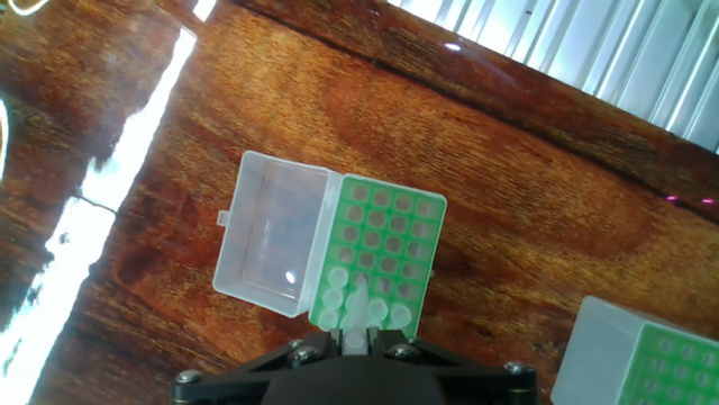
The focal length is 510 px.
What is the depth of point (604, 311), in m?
0.479
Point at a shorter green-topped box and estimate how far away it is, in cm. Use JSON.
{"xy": [328, 230], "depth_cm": 41.0}
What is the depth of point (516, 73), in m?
0.531
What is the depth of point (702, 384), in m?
0.401
